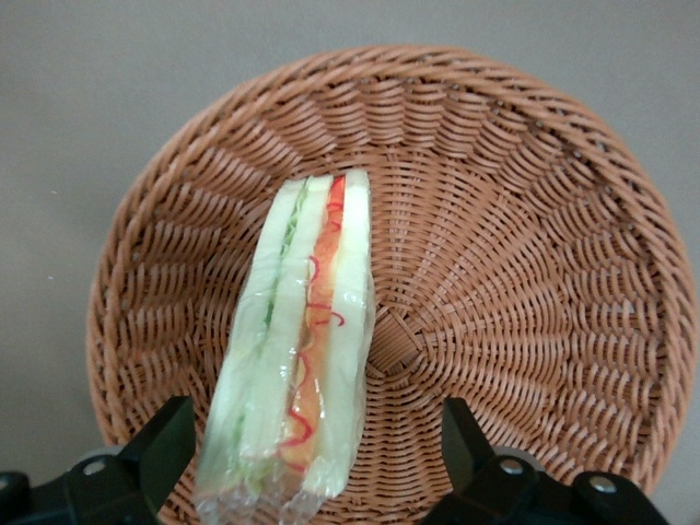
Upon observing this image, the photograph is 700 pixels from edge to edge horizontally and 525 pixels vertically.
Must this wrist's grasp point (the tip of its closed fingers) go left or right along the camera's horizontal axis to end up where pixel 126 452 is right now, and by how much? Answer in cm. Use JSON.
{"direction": "left", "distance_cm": 4.9}

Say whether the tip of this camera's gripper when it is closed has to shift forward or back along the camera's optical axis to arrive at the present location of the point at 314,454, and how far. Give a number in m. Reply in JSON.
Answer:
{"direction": "back", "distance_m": 0.028}

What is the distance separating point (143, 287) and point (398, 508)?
7.70 inches

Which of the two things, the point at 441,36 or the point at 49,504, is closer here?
the point at 49,504

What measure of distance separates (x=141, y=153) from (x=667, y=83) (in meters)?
0.305

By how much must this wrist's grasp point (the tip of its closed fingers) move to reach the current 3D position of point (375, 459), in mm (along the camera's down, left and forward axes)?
(62, -26, 89)

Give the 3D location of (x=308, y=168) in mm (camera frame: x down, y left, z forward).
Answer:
(-54, 24, 230)

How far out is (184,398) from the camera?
0.469ft

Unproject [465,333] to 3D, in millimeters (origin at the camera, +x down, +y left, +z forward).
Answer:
(37, -64, 242)

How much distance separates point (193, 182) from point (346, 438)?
136 mm

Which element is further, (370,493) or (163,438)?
(370,493)

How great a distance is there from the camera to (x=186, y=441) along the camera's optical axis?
14.2 centimetres

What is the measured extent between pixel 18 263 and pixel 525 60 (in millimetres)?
319

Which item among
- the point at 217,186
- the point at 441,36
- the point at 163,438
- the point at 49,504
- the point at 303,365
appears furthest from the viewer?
the point at 441,36

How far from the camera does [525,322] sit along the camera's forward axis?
0.237 meters

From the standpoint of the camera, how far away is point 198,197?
20.9cm

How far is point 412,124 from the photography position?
0.213 meters

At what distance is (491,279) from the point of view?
0.235m

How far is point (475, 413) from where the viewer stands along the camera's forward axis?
24.9 cm

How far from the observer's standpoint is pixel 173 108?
0.790ft

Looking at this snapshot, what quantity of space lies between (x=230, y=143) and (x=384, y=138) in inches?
3.11

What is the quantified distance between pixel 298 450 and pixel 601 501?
8.4 cm

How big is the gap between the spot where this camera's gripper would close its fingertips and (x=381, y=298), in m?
0.086

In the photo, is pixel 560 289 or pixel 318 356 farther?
pixel 560 289

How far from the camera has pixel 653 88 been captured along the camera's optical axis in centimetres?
24.3

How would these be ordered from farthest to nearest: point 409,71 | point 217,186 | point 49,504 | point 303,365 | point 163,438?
1. point 217,186
2. point 409,71
3. point 303,365
4. point 163,438
5. point 49,504

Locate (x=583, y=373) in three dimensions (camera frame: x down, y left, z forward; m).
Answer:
(0.060, -0.131, 0.239)
